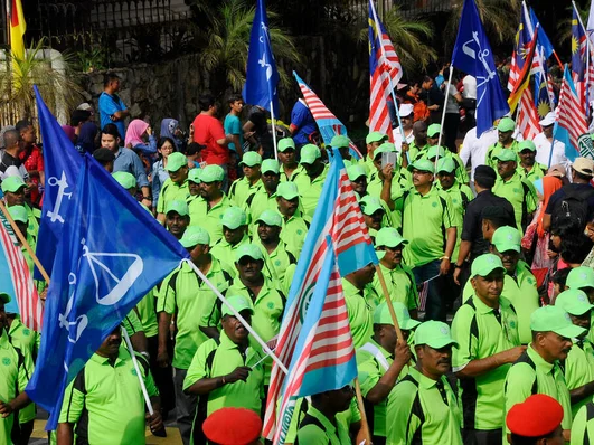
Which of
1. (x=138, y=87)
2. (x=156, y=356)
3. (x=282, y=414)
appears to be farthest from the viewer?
(x=138, y=87)

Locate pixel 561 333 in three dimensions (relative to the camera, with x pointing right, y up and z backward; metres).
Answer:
(1.58, -0.67, -15.76)

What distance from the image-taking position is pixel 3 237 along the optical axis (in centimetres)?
1936

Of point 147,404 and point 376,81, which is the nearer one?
point 147,404

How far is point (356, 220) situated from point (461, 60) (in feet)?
48.9

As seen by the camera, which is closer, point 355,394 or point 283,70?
point 355,394

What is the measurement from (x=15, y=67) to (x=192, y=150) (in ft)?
17.6

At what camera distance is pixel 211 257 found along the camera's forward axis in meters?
21.2

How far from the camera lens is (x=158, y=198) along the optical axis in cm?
2972

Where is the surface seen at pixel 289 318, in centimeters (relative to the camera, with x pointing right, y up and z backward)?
(-4, -53, -1468)

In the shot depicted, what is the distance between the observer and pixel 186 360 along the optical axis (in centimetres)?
2025

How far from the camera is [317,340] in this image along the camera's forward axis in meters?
14.3

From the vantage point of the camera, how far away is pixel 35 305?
18.9 meters

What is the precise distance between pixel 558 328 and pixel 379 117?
1561 centimetres

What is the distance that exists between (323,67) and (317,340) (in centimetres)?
4193

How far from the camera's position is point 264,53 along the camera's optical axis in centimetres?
3157

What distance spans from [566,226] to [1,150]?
27.9 feet

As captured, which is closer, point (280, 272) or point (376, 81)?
point (280, 272)

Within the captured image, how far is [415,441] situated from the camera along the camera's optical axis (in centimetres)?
1538

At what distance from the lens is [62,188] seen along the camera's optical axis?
771 inches

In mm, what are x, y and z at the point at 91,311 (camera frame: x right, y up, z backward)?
(-1235, -534, -15771)

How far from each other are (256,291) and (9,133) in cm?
935

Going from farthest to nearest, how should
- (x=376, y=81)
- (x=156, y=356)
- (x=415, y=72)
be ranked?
(x=415, y=72)
(x=376, y=81)
(x=156, y=356)
